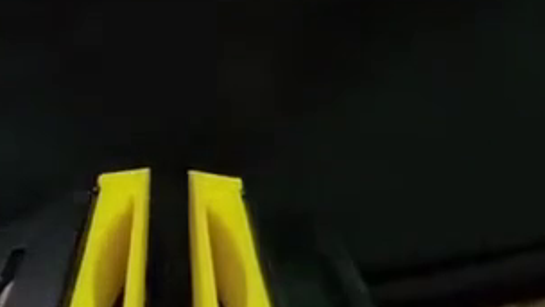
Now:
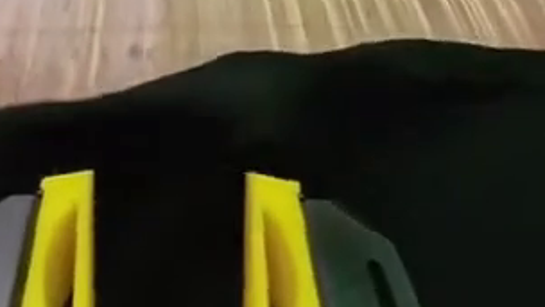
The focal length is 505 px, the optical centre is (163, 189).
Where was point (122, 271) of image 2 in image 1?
[281, 13]
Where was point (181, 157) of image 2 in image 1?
out of view
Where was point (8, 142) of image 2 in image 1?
out of view
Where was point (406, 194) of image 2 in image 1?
out of view
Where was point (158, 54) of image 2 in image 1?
out of view
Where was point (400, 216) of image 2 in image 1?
out of view
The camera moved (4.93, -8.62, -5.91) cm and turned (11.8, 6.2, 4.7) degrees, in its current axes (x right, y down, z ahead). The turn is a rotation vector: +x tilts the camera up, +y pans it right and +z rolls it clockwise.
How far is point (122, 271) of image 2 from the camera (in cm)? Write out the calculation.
Same point in image 1: (281, 13)
Lens distortion: too large to triangulate
Estimated depth ≈ 30.0 cm
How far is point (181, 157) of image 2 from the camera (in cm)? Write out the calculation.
Same point in image 1: out of view, so can't triangulate
Estimated depth ≈ 32.8 cm
